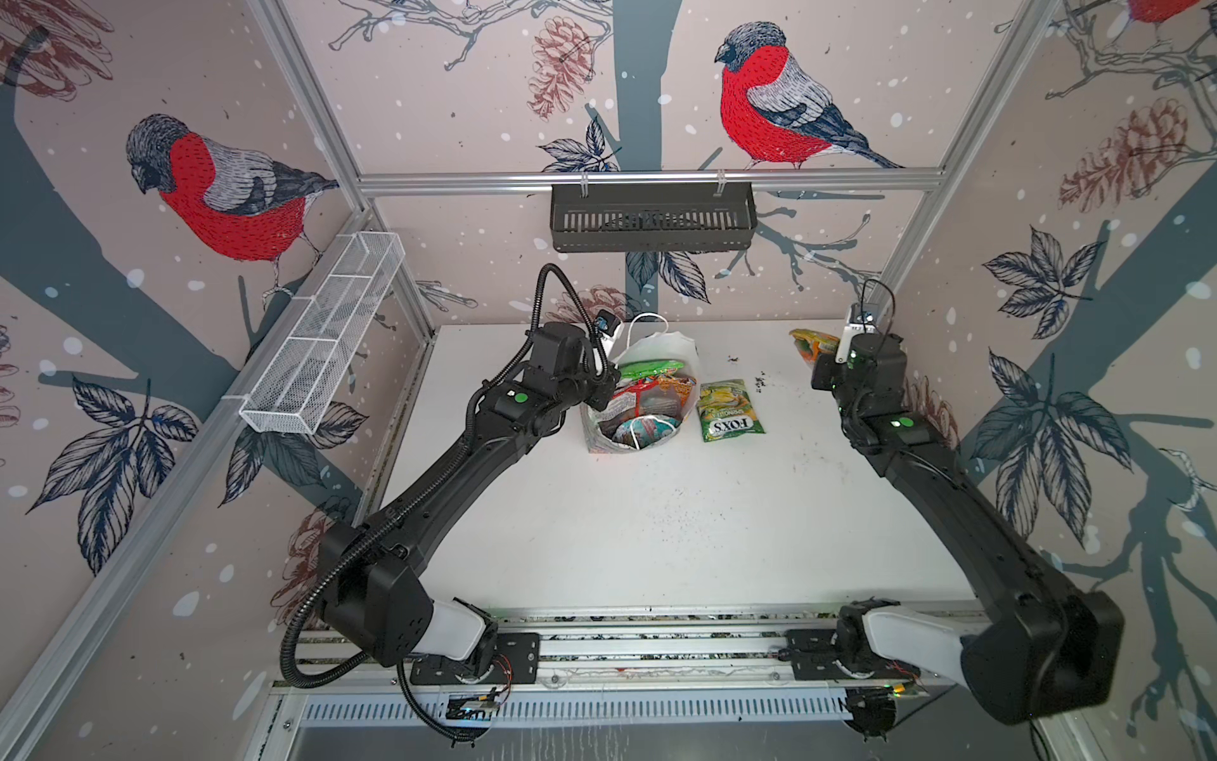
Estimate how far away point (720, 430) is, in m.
1.005
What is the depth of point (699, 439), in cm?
100.2
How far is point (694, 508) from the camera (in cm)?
91.4
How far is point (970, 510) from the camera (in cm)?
47.1
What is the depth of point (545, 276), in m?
0.592
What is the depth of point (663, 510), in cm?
91.3
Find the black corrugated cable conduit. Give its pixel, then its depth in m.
(528, 339), 0.600 m
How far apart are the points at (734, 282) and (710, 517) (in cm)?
59.5
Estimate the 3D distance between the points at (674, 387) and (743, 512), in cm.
28.4
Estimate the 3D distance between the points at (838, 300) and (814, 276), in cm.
11.8
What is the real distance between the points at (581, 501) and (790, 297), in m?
0.751
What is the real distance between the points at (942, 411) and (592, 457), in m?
0.744
